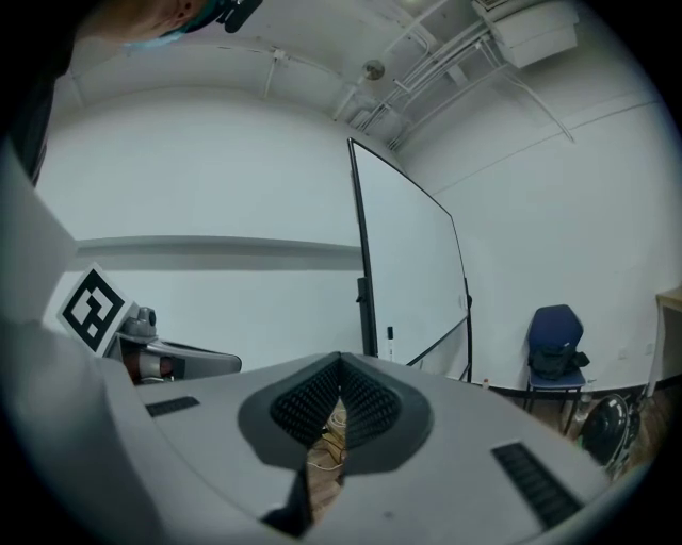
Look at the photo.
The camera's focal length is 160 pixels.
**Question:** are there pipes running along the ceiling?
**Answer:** yes, there are

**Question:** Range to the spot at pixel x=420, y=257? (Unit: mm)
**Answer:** About 680 millimeters from the camera.

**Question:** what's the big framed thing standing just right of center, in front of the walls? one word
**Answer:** whiteboard

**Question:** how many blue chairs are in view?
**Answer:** just one

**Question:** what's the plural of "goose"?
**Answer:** geese

